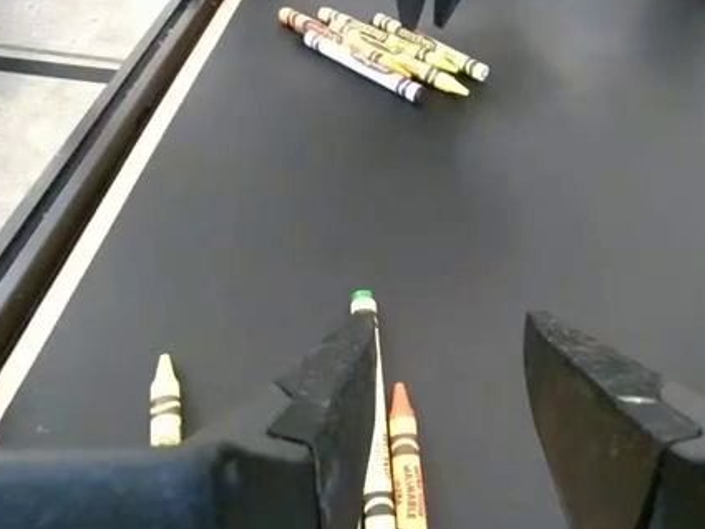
The distance between the lens and the surface at column 247, row 415 is 7 cm.
Between the surface at column 367, row 131 and the surface at column 418, row 450, the distance is 16 cm.
The distance from the surface at column 420, row 221 to the surface at column 551, row 115 is 11 cm.
Measured from the camera, the surface at column 198, row 199 is 23 cm away.
The picture puts the surface at column 367, row 131 at a depth of 26 cm.
Along the camera's viewing axis, the surface at column 418, row 450 is 16 cm out.
The surface at column 551, row 115 is at a depth of 27 cm.
